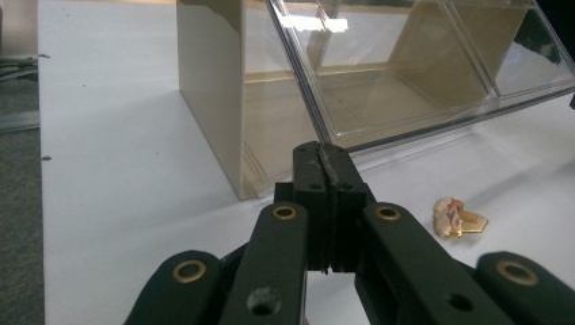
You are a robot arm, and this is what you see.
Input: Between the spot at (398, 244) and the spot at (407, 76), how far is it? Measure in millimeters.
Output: 333 millimeters
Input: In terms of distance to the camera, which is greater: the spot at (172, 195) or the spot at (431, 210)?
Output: The spot at (431, 210) is the farther one.
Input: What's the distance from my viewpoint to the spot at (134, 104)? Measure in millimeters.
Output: 223 millimeters.
